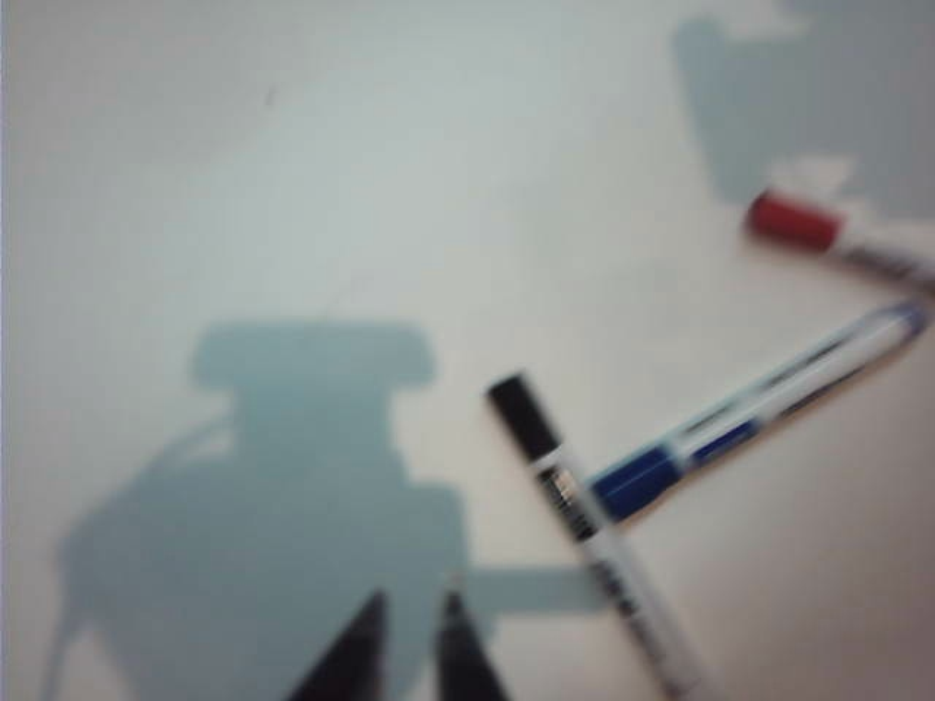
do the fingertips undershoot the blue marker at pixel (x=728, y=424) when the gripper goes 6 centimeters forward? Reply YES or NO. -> YES
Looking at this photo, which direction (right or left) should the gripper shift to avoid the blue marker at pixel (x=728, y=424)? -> left
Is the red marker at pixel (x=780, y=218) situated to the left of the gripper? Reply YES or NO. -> NO
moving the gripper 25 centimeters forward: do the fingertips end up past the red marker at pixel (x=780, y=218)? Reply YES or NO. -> YES
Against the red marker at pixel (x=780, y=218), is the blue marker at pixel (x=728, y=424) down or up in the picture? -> down
